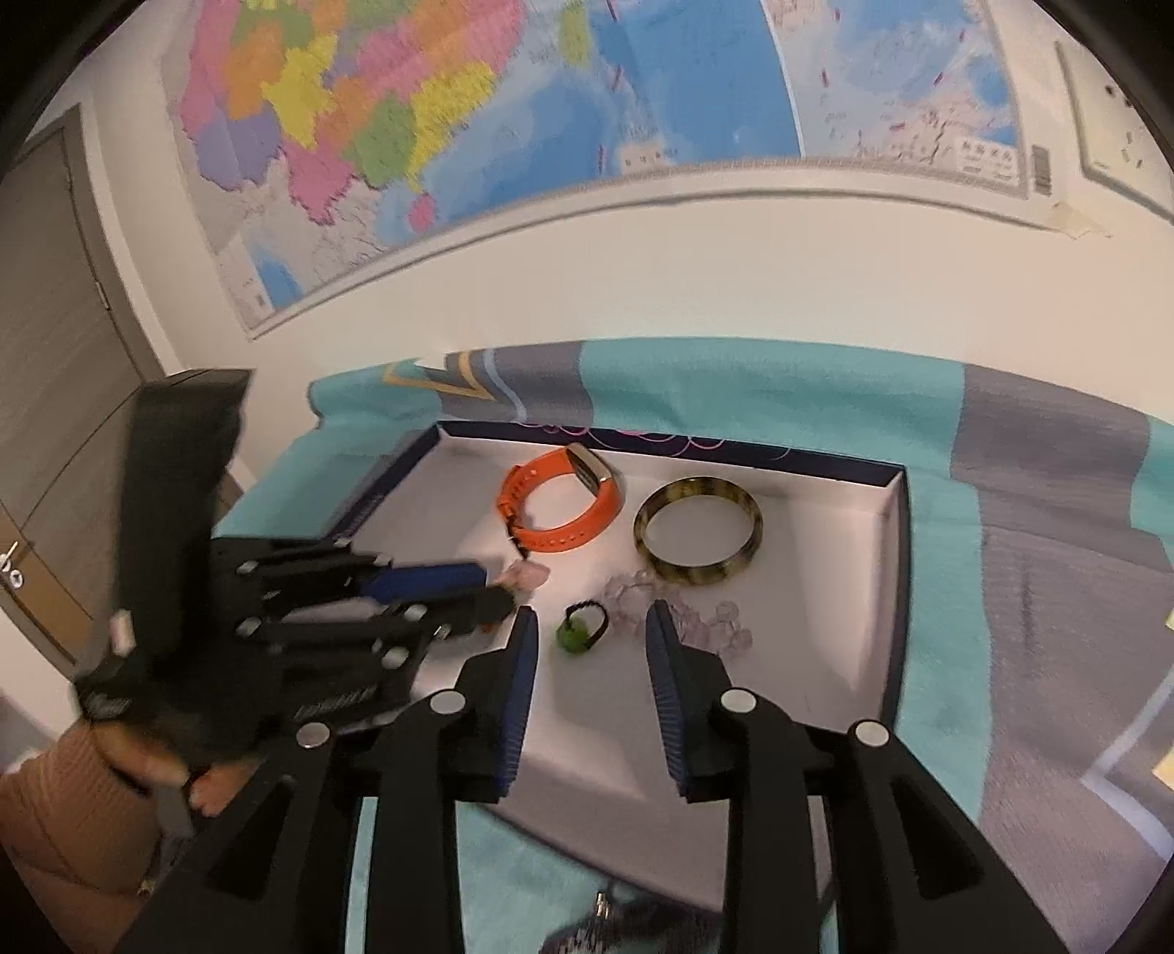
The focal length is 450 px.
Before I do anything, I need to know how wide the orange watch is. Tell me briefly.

The orange watch has a width of 6.1 centimetres.

